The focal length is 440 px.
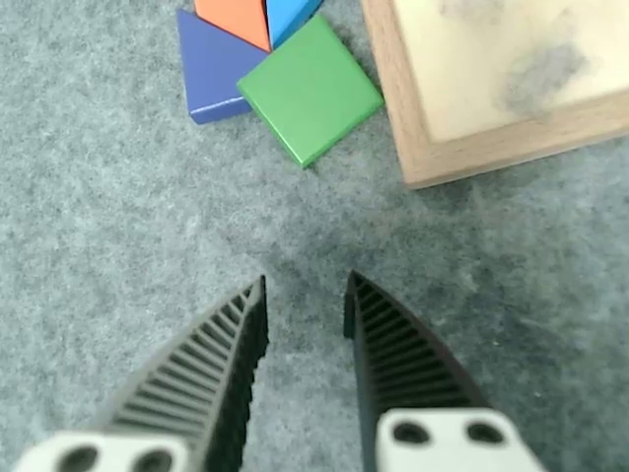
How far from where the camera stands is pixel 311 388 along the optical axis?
0.465ft

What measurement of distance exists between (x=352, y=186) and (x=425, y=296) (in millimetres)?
42

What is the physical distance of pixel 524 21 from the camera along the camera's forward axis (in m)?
0.14

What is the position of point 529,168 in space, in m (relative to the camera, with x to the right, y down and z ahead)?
(0.065, -0.021, 0.135)

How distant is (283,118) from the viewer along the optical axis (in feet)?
0.47

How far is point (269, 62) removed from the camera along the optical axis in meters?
0.14

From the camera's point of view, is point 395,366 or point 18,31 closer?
point 395,366

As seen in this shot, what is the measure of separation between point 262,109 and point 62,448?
0.11 meters

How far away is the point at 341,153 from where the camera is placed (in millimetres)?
149

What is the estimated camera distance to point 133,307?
16.2 cm

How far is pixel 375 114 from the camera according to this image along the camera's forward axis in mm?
149

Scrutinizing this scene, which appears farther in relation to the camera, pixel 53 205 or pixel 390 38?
pixel 53 205

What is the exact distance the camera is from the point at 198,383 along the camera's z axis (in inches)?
3.50

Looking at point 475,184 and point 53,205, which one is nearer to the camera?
point 475,184

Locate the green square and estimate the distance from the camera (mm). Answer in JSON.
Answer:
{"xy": [310, 90], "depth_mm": 143}

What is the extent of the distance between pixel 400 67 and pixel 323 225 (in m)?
0.06

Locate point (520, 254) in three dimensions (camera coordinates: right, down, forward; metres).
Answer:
(0.061, 0.006, 0.132)

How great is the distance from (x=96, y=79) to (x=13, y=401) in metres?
0.13
